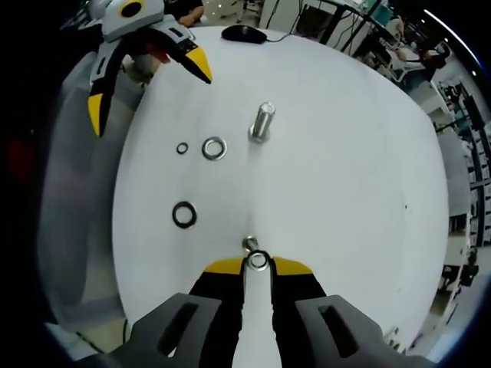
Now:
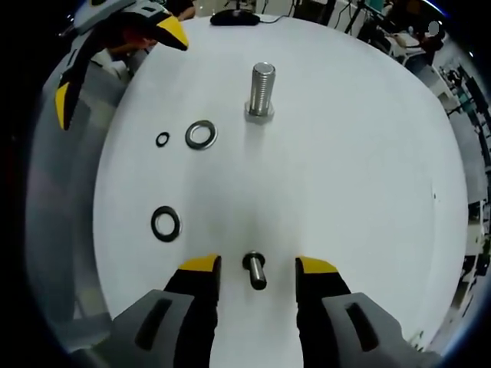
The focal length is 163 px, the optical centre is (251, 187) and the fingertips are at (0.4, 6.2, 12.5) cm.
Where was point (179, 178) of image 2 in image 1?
[196, 180]
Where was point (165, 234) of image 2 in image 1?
[183, 223]
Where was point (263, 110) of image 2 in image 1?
[263, 134]
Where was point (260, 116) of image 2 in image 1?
[260, 139]
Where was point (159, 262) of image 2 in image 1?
[176, 245]
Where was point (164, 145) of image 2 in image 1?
[183, 153]
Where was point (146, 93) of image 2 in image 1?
[165, 104]
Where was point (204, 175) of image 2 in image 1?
[216, 181]
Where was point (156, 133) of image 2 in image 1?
[176, 143]
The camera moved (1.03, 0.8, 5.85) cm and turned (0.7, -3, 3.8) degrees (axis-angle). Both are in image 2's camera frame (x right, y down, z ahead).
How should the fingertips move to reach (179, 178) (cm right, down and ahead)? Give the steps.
In image 1: (196, 180)
Lens distortion: too large to triangulate
Depth ≈ 15.1 cm
Right of the camera ≈ -7.2 cm
Down from the camera ≈ -0.9 cm
Offset = (right, down, depth) - fingertips = (-7.2, -0.9, 15.1) - (0.4, 6.2, 12.5) = (-7.6, -7.1, 2.6) cm
Would closing now pinch that exact spot? no
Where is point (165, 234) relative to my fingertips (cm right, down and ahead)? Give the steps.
In image 1: (183, 223)
Lens distortion: too large to triangulate
Depth ≈ 13.9 cm
Right of the camera ≈ -8.5 cm
Down from the camera ≈ 4.7 cm
Offset = (right, down, depth) - fingertips = (-8.5, 4.7, 13.9) - (0.4, 6.2, 12.5) = (-8.9, -1.5, 1.4) cm
Would closing now pinch that exact spot? no
